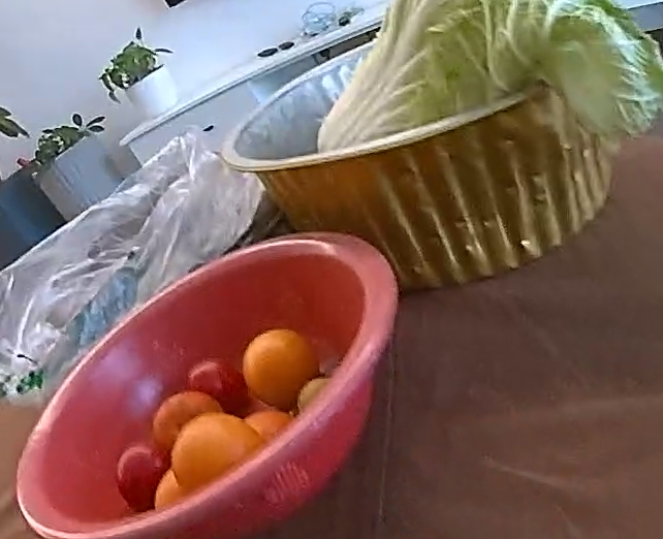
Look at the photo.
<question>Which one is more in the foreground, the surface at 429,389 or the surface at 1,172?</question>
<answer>The surface at 429,389.</answer>
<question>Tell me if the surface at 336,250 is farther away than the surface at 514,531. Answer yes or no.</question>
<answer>Yes.</answer>
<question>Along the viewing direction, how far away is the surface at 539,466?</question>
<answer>8.4 inches.</answer>
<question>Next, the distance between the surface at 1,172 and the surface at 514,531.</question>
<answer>109.3 inches.</answer>
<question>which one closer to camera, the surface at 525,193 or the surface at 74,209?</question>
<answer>The surface at 525,193.</answer>
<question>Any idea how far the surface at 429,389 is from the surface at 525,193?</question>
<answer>4.4 inches.</answer>
